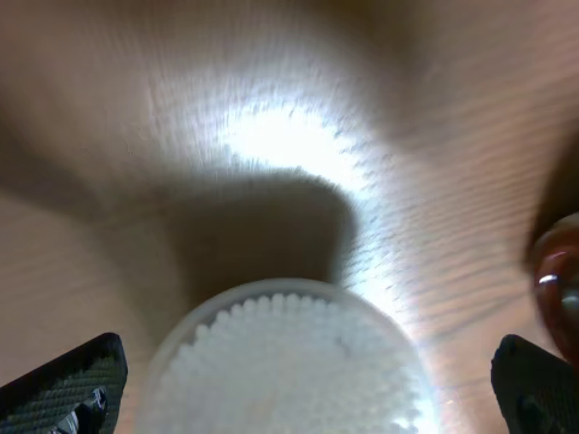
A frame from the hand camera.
Euclidean distance pixel column 9, row 365 to pixel column 158, row 251 (mm): 75
farther of pixel column 9, row 365 and pixel column 391, row 110: pixel column 9, row 365
pixel column 356, row 279 z-depth (mm): 142
camera depth of pixel column 465, row 262 (mm): 147
